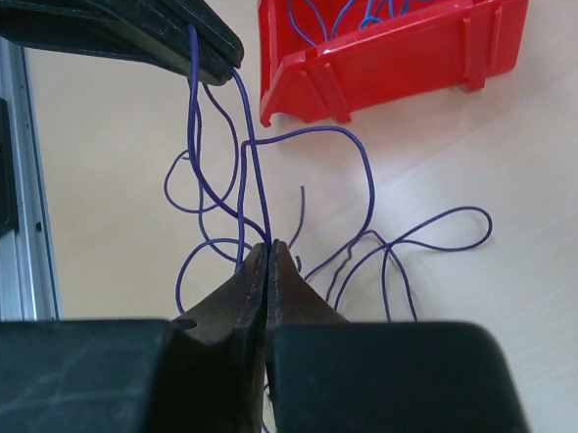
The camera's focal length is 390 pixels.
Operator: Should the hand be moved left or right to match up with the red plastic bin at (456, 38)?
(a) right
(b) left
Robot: (a)
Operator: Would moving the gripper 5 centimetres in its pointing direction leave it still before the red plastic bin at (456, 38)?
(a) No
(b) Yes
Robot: (b)
